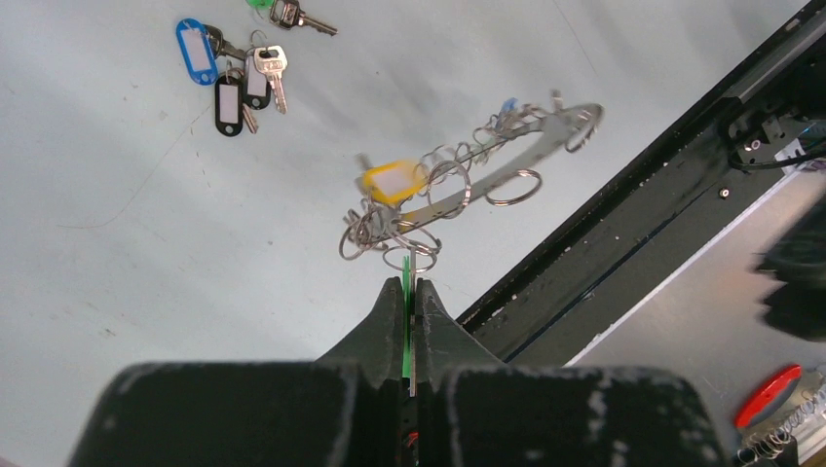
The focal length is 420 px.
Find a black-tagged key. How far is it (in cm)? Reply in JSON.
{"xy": [228, 85], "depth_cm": 33.9}
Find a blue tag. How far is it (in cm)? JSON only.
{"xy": [190, 31], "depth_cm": 32.2}
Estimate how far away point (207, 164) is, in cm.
35.9
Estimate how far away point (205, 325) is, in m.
0.402
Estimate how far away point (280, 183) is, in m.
0.375
